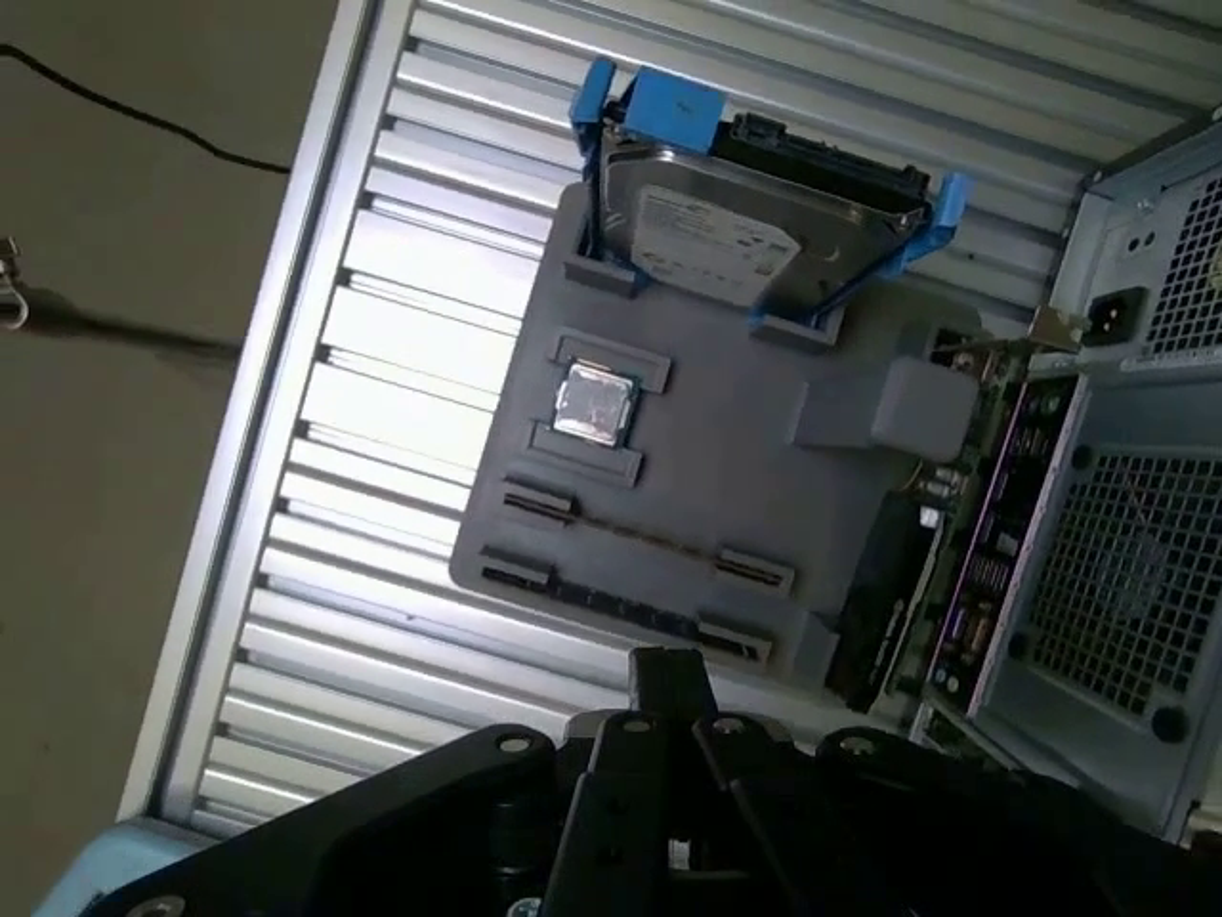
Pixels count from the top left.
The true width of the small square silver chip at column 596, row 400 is 3.4 cm.
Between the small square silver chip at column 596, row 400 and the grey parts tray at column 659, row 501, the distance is 5.8 cm.
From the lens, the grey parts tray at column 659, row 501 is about 36.7 cm away.
